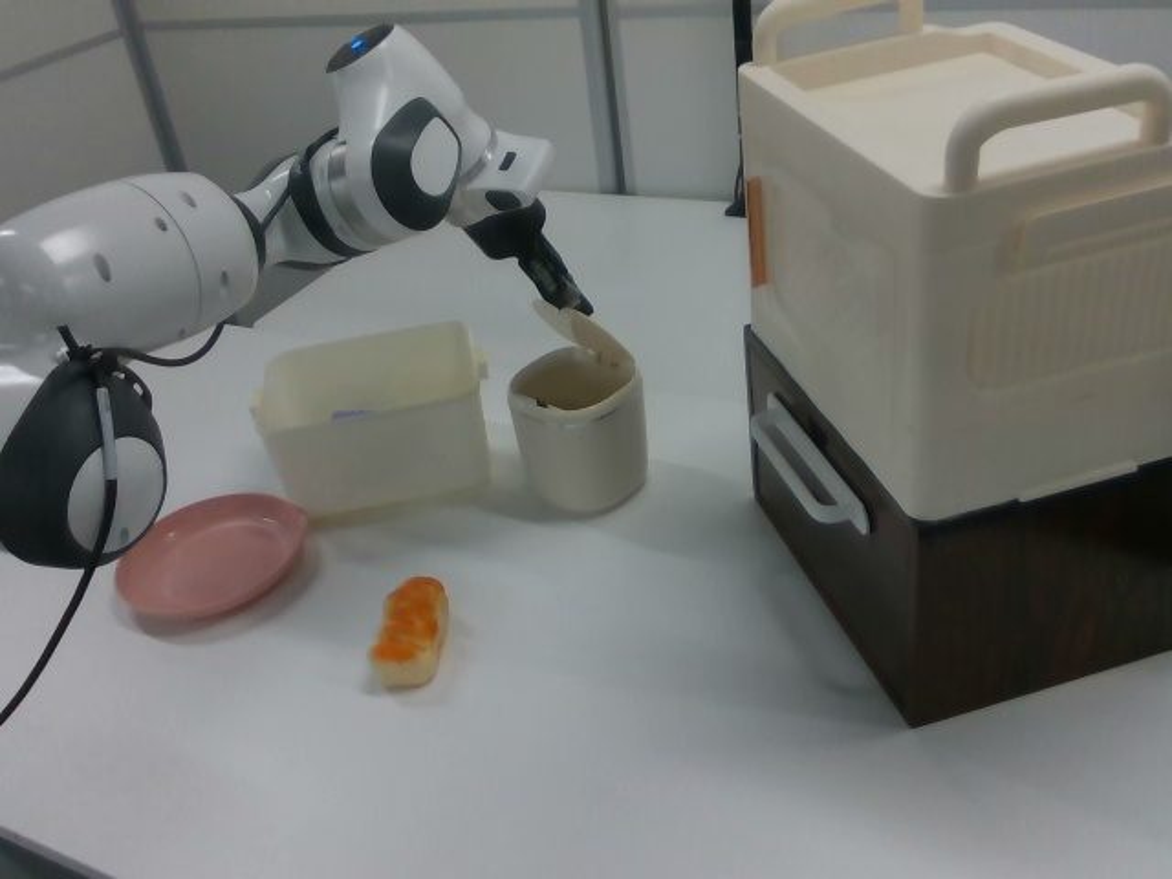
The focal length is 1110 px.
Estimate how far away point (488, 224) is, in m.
1.029
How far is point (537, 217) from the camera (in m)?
1.052
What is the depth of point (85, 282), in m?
0.645
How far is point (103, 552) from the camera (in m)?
0.628
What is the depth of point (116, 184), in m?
0.704
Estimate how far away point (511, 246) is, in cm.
104.9
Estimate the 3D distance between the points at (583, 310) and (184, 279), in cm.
51.6
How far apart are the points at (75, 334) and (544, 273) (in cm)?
50.1
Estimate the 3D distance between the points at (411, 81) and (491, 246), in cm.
18.0
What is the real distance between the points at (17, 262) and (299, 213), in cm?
32.1
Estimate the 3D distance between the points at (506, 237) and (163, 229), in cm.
40.4
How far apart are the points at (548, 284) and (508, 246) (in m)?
0.053
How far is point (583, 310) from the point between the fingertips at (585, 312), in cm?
1.6
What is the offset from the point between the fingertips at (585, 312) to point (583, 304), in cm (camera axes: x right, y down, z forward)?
-0.2, -0.5, -2.3
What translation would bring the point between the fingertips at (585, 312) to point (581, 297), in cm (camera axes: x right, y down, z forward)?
-0.4, -1.3, -2.0
